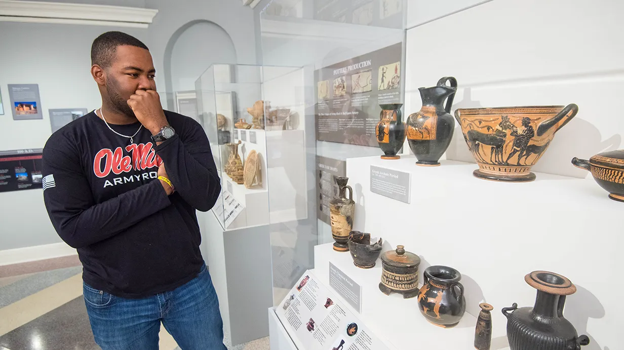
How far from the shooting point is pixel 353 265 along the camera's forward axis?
1293 mm

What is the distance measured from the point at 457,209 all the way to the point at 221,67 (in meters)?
2.15

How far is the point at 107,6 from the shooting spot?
346cm

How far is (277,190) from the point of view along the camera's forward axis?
2.05 meters

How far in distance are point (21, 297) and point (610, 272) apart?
3.87 m

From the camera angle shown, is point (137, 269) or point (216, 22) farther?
point (216, 22)

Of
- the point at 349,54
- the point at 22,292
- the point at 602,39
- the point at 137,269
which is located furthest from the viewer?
the point at 22,292

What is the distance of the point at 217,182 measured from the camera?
3.77ft

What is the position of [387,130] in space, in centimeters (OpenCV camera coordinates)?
(30, -18, 127)

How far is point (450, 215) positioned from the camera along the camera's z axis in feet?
3.26

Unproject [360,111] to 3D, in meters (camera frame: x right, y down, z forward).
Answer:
(0.26, -0.33, 1.68)

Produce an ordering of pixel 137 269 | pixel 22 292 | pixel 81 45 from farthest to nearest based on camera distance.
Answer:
pixel 81 45 → pixel 22 292 → pixel 137 269

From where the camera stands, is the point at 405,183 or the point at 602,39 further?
the point at 405,183

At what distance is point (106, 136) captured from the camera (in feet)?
3.40

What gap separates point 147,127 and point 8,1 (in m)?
3.48

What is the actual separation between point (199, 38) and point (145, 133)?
3.48m

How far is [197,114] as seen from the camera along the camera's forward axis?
341 cm

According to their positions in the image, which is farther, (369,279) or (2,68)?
(2,68)

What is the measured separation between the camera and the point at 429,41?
4.22 feet

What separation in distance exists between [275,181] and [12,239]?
333cm

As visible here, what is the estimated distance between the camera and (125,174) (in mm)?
1057

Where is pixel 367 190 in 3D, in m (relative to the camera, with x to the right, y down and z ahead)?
(0.24, 0.07, 1.37)

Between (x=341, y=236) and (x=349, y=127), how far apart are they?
636 millimetres
